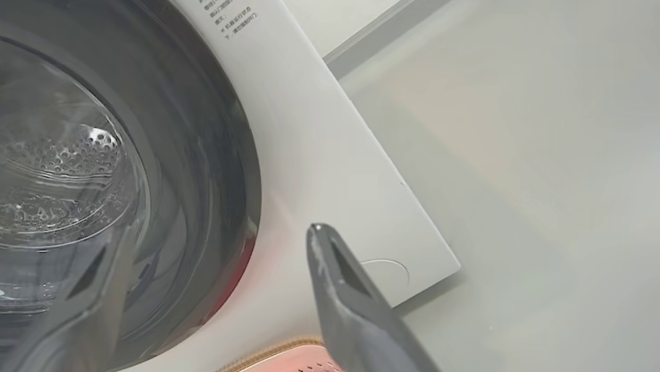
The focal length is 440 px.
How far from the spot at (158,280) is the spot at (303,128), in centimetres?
Roughly 21.1 centimetres.
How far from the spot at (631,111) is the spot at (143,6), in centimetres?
Roughly 60.7 centimetres.
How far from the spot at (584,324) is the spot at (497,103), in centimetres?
Roughly 39.1 centimetres.
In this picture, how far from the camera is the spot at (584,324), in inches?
About 19.7 inches.
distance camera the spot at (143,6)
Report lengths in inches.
It's about 11.7 inches away.
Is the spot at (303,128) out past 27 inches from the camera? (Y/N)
N
